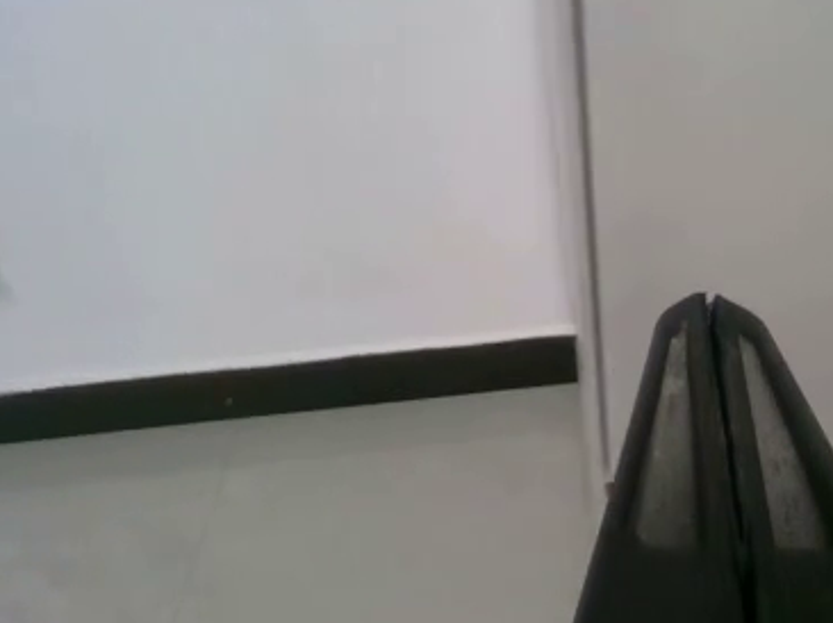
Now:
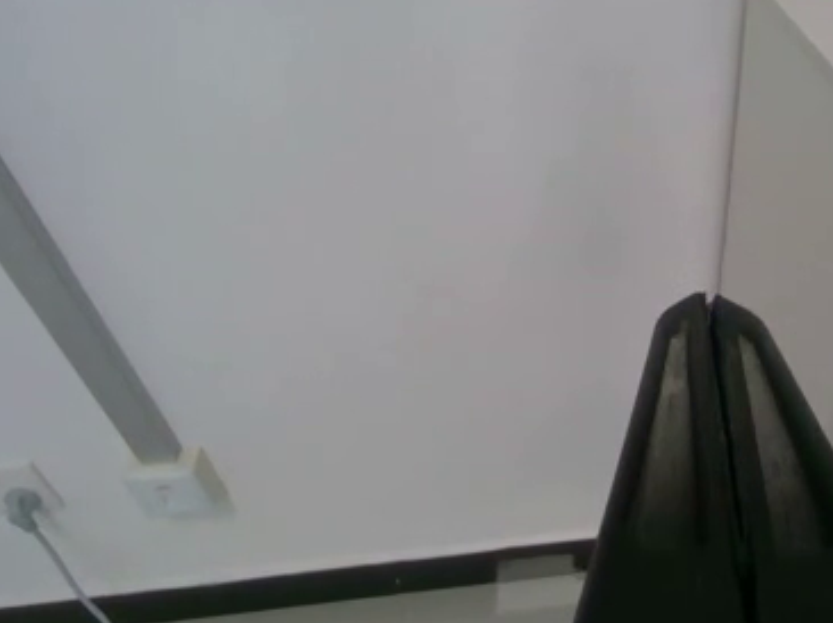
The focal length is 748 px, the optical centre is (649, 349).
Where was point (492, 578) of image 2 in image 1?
[341, 400]
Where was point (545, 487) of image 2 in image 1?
[373, 269]
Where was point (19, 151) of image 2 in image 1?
out of view
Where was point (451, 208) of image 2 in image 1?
out of view
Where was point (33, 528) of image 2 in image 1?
out of view
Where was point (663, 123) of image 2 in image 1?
out of view
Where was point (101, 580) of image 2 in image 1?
out of view
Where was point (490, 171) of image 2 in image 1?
out of view
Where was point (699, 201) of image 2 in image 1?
out of view
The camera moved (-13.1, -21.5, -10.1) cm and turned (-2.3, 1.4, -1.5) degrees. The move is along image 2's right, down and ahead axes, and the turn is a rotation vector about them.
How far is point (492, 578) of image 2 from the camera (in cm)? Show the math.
Match in image 1: (341, 400)
Lens distortion: small
Corrected for the turn = (341, 400) rotated by (2.3, -1.4, 1.5) degrees = (319, 362)
Shift in y = 362 − 578 = -216 px
Pixels from centre = 362 − 349 = 13 px
Depth = (focal length × move down − pixels from centre × move ahead) ÷ shift = (748 × (-21.5) − 13 × (-10.1)) ÷ (-216) = (-16082 − (-131.3)) ÷ (-216) = -15950.7 ÷ (-216) = 73.8 cm
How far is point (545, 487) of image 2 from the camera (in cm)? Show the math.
Match in image 1: (373, 269)
Lens distortion: small
Corrected for the turn = (373, 269) rotated by (2.3, -1.4, 1.5) degrees = (353, 230)
Shift in y = 230 − 487 = -257 px
Pixels from centre = 230 − 349 = -119 px
Depth = (focal length × move down − pixels from centre × move ahead) ÷ shift = (748 × (-21.5) − (-119) × (-10.1)) ÷ (-257) = (-16082 − 1201.9) ÷ (-257) = -17283.9 ÷ (-257) = 67.3 cm
